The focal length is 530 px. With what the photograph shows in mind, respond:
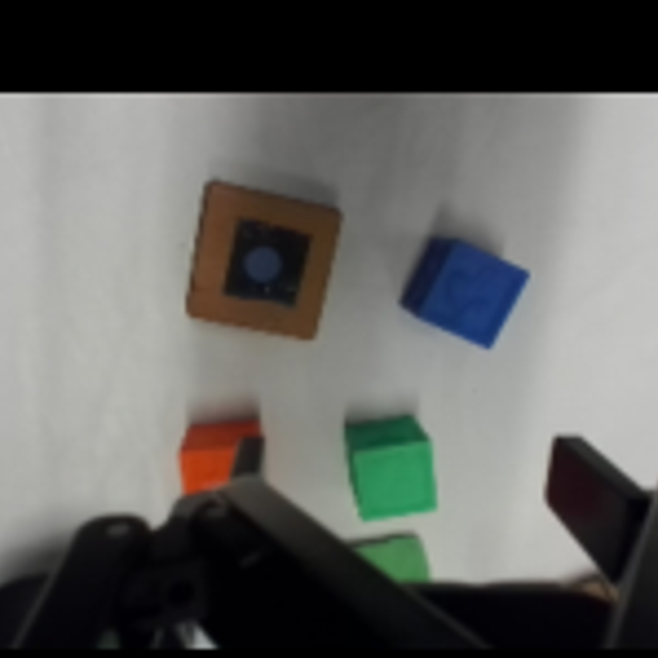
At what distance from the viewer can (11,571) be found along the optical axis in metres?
0.40

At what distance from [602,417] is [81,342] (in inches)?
15.87

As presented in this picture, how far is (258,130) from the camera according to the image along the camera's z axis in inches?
14.43

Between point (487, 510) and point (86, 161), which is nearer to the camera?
point (86, 161)

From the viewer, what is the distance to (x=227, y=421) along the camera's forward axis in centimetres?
39.4

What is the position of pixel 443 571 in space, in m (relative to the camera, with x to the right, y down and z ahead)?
(0.096, 0.204, 0.436)

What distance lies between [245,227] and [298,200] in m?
0.04

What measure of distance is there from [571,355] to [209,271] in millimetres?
280

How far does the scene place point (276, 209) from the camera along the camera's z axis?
343 mm

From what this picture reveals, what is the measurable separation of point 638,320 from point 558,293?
0.224 ft

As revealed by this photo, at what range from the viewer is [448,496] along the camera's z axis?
1.407 ft

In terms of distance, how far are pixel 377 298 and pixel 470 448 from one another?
0.477 ft

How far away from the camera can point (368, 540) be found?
16.74 inches

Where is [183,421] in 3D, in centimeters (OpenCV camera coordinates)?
(-11.1, 7.0, 39.5)

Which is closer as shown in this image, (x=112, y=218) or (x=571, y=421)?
(x=112, y=218)

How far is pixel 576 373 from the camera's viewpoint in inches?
16.70

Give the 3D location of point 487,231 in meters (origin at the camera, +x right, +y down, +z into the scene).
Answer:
(0.113, -0.068, 0.395)

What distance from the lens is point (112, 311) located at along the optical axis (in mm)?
374

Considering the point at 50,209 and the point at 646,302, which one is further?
the point at 646,302

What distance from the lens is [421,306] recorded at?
1.146ft

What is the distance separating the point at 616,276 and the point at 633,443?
0.14m
